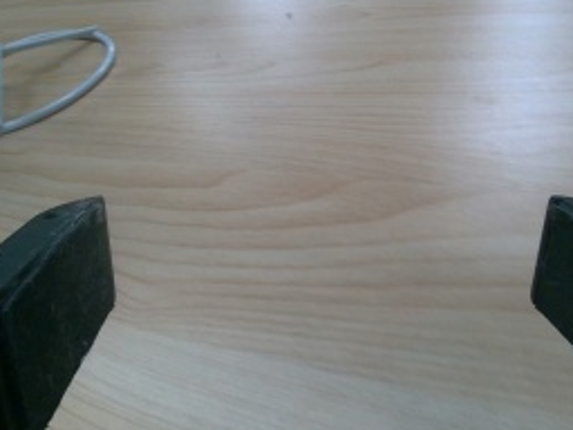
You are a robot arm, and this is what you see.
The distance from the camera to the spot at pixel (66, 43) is 372mm.
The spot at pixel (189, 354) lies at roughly 164mm from the camera.
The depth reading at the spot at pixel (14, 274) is 67mm.
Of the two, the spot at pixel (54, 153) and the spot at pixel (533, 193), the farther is the spot at pixel (54, 153).
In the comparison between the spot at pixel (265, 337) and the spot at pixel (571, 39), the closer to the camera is the spot at pixel (265, 337).
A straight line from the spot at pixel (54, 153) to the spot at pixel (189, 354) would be 160mm long.
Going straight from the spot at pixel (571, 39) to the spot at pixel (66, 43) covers 346mm.
